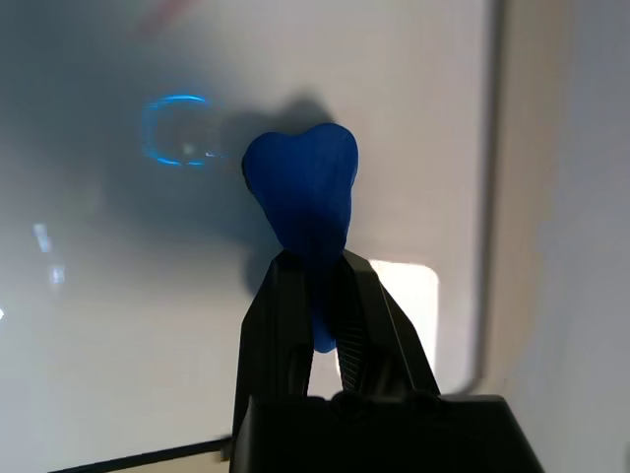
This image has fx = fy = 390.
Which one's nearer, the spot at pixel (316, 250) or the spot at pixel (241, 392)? spot at pixel (241, 392)
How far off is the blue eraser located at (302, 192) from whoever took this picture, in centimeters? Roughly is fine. 12
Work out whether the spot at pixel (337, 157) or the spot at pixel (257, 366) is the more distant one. spot at pixel (337, 157)
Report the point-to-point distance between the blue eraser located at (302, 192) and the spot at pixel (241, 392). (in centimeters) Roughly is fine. 7
